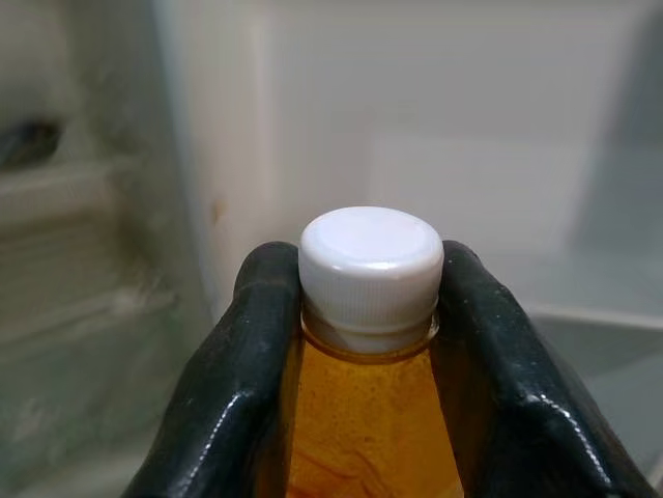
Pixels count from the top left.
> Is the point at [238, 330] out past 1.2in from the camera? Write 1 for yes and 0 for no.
1
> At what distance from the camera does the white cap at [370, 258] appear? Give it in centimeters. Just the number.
7.4
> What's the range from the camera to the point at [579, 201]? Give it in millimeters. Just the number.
262
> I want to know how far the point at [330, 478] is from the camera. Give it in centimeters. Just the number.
9.7
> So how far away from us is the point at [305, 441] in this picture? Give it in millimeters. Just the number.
91
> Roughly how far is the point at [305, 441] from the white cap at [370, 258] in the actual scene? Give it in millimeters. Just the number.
46
